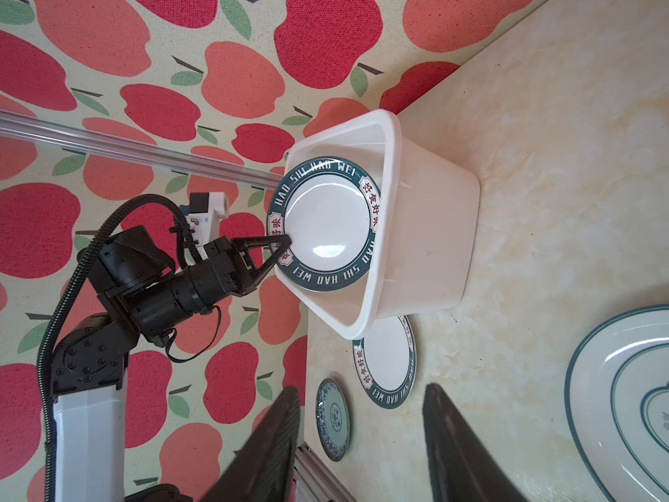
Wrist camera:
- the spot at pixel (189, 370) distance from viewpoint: 73.9 cm
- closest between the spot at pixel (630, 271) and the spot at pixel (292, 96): the spot at pixel (630, 271)
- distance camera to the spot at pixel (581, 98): 26.4 cm
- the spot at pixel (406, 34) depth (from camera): 38.0 cm
